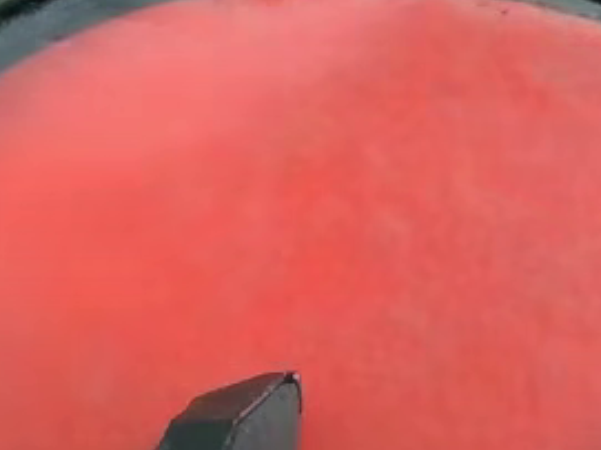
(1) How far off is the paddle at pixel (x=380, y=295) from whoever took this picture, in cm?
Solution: ~12.7 cm
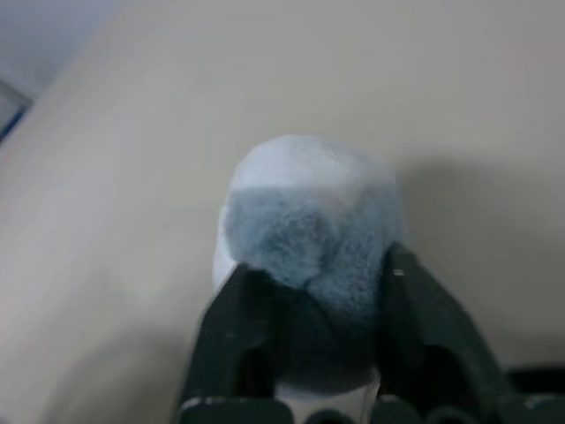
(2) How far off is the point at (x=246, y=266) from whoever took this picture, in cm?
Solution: ~7.5 cm
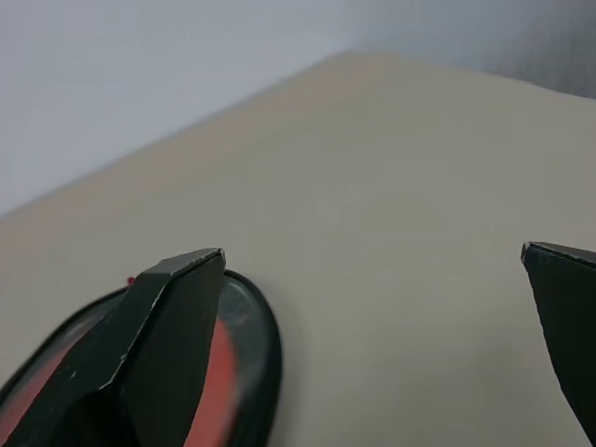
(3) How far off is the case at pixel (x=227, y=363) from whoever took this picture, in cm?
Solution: ~22.4 cm
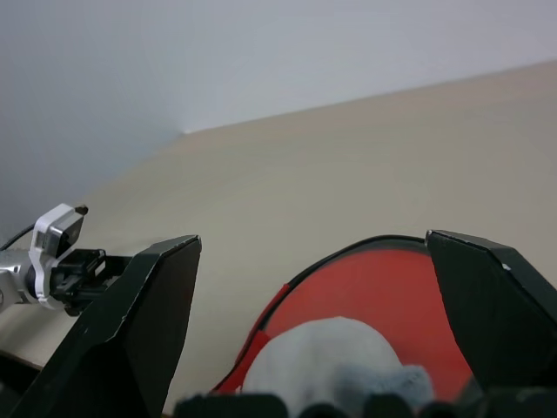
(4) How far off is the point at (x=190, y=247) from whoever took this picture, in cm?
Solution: ~9.3 cm
